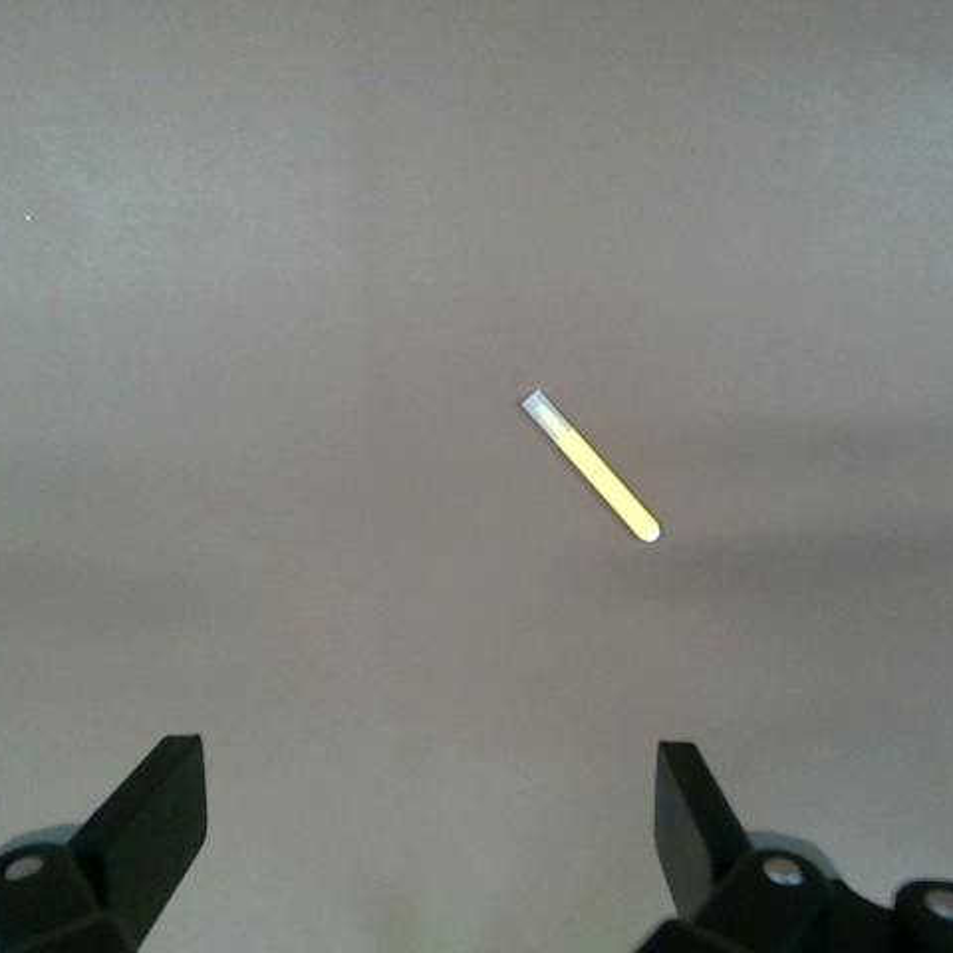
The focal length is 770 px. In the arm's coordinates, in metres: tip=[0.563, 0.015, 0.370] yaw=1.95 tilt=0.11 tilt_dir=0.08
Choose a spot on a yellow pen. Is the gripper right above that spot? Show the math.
Yellow pen: at (548, 417)
Spot straight below the gripper: (485, 448)
Gap right in the image ≈ 0.043 m
Gap up in the image ≈ 0.022 m
Image right, in the arm's axes = (cos(yaw), sin(yaw)) = (cos(1.95), sin(1.95)) = (-0.370, 0.929)
Image up, in the arm's axes = (-sin(yaw), cos(yaw)) = (-0.929, -0.370)
Move = gap right × image right + gap up × image up = 0.043 × (-0.370, 0.929) + 0.022 × (-0.929, -0.370) = (-0.036, 0.032) m
New position = tip + move = (0.563, 0.015) + (-0.036, 0.032) = (0.527, 0.047) m
Distance to move = √((-0.036)² + 0.032²) = 0.048 m
Lined up (within 0.02 m)? 0.048 ≥ 0.02, so no
